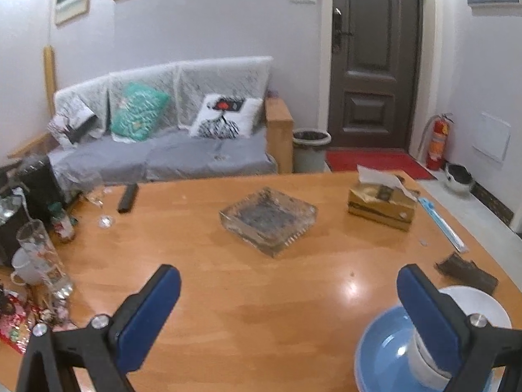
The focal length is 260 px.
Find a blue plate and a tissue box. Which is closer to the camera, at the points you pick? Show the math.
Blue plate: pixel (389, 388), depth ≈ 23.3 cm
Tissue box: pixel (387, 205), depth ≈ 53.7 cm
Comparison: 23.3 < 53.7
Answer: blue plate
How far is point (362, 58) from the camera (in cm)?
190.5
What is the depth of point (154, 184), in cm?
71.9
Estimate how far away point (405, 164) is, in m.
2.098
